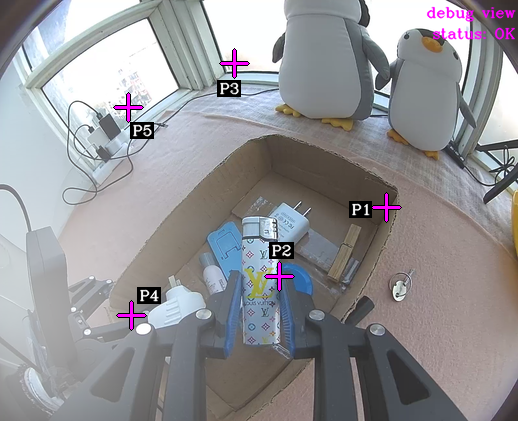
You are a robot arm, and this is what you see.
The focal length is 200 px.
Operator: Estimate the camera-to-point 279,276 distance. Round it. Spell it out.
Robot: Five inches
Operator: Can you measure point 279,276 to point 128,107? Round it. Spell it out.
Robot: Twenty-four inches
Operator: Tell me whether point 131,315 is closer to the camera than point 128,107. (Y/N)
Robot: Y
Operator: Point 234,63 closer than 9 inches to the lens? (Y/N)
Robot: N
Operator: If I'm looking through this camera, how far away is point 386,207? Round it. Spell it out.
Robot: Six inches
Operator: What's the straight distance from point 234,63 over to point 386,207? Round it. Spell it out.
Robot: Twenty-three inches
